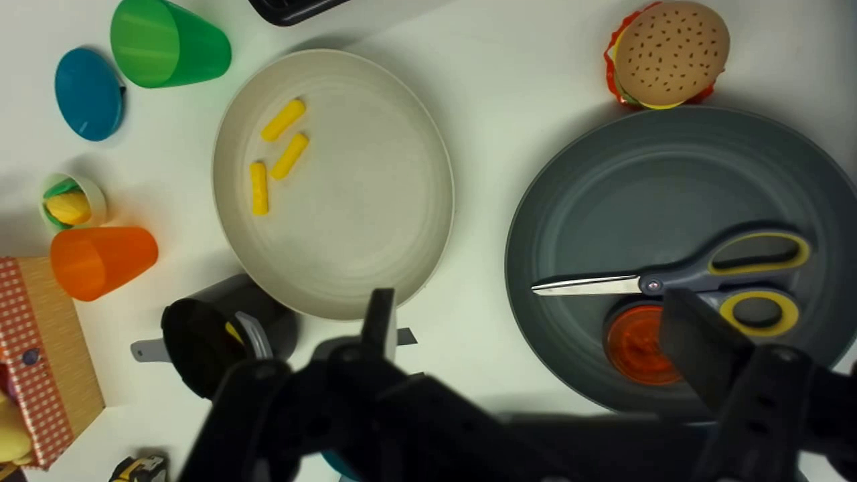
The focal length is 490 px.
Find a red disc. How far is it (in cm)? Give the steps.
Location: (639, 348)
Edges: (628, 308), (649, 385)
Apparent size = √((649 − 628)² + (385 − 308)²) = 80 px
True size ≈ 6.7 cm
Distance from the camera = focal length × true size ÷ apparent size = 490 × 6.7 ÷ 80 = 41.0 cm
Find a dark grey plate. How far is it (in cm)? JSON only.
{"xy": [602, 187], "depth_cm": 39.5}
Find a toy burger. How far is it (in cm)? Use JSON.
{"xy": [669, 57], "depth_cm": 31.7}
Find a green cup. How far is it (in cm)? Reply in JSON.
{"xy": [201, 47], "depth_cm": 43.7}
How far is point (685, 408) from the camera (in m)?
0.41
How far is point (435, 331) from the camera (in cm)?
48.5
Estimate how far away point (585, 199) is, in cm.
40.1
